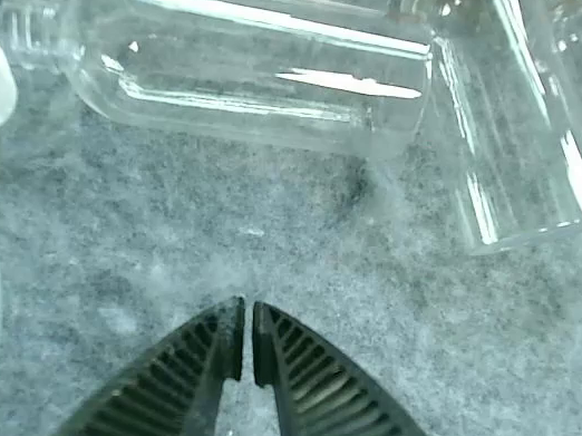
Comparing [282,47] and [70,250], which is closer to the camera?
[70,250]

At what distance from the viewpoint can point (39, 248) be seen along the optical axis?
138 mm

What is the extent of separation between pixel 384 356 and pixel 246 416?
0.147ft

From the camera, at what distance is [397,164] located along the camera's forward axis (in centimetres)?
16.9

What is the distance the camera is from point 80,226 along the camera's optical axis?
14.2cm

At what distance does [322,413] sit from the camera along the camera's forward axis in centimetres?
8.8

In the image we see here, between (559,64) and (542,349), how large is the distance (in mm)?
108

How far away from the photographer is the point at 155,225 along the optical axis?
0.482 feet

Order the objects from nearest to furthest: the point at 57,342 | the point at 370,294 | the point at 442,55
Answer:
the point at 57,342, the point at 370,294, the point at 442,55

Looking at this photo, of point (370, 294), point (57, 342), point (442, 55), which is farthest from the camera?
point (442, 55)

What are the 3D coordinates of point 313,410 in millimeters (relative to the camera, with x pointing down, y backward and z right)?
(34, -89, 4)

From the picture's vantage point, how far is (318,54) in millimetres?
172

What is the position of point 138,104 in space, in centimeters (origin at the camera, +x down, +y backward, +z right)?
(-3.5, -15.4, -4.7)

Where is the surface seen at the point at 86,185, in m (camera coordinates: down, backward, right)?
(-0.009, -0.145, -0.059)

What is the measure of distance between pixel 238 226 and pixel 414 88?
0.080m

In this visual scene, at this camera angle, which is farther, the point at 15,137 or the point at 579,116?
the point at 579,116

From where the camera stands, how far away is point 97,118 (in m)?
0.151

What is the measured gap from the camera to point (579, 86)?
0.194 metres

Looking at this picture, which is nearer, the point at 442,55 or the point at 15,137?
the point at 15,137

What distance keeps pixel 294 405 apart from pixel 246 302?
6.0 centimetres

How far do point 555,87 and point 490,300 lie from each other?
0.287 feet

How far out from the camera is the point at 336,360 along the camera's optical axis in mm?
104

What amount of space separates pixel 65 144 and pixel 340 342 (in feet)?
0.330
